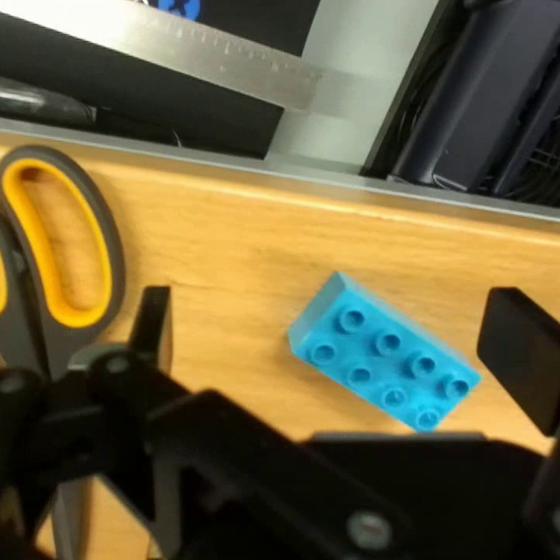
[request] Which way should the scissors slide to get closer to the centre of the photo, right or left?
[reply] right
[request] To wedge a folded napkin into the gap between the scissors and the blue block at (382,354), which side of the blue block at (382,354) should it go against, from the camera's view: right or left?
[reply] left
